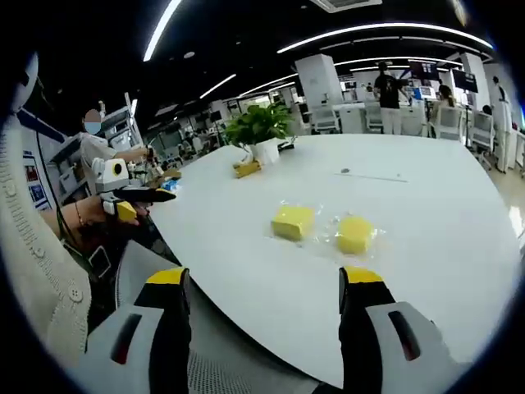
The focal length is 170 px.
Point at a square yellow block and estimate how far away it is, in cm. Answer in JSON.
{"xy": [292, 222], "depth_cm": 39.2}
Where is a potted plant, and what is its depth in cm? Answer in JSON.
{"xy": [254, 129], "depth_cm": 75.0}
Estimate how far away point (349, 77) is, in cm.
426.4
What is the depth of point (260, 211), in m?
0.549
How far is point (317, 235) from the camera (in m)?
0.383
